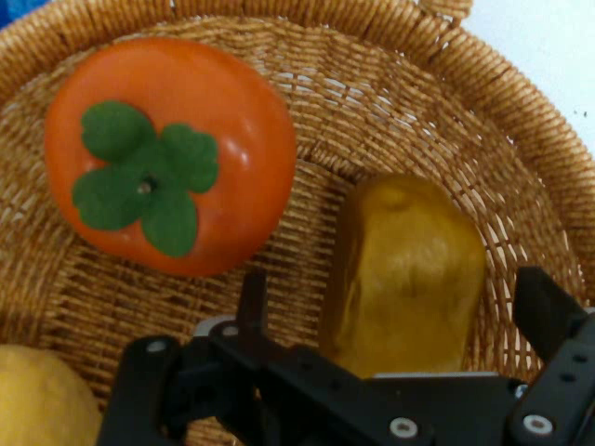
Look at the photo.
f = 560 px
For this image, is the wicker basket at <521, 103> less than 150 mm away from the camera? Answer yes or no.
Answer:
No
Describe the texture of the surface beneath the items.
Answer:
Woven, ridged wicker
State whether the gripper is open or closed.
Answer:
The gripper is open.
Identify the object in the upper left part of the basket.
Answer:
It is an orange persimmon with a green leafy top.
